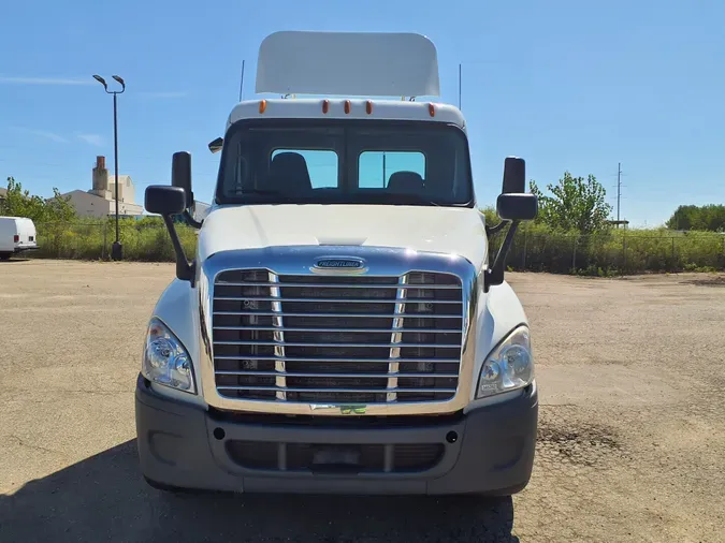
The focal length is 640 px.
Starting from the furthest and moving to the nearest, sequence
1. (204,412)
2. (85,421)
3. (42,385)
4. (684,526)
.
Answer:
(42,385)
(85,421)
(684,526)
(204,412)

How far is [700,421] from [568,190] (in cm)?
3240

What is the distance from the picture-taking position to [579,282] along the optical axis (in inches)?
906

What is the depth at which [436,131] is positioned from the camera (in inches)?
199

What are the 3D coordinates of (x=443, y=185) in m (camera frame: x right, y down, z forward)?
(0.61, -0.66, 4.90)

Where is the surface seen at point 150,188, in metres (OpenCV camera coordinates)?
(-1.28, -0.50, 3.90)

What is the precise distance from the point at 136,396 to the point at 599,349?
7.30 m

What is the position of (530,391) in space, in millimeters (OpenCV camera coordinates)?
(899, 643, 3455)

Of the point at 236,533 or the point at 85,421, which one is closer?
the point at 236,533

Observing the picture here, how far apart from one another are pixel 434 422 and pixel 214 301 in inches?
51.1

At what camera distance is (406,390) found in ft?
10.9

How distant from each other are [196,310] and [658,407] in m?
4.87

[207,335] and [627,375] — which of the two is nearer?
[207,335]

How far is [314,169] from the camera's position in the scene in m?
4.85

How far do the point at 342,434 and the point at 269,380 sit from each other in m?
0.47

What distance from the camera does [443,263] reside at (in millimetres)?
3299

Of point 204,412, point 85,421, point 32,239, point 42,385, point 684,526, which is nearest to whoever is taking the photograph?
point 204,412

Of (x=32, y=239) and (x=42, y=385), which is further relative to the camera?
(x=32, y=239)

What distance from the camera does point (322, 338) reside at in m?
3.35

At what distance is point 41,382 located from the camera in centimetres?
683

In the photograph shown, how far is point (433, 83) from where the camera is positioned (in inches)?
255

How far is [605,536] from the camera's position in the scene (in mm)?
3752

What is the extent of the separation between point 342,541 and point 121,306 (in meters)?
10.3
